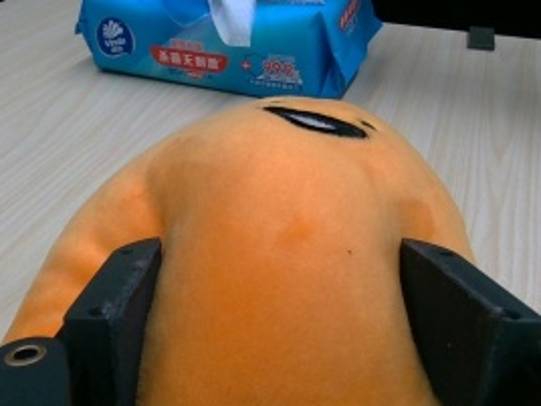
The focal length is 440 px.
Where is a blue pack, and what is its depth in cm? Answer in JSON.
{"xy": [267, 47], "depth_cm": 28.2}
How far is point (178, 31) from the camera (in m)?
0.299
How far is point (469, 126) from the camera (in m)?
0.281
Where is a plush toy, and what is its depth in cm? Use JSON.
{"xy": [281, 194], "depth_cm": 8.8}
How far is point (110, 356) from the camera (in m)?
0.069
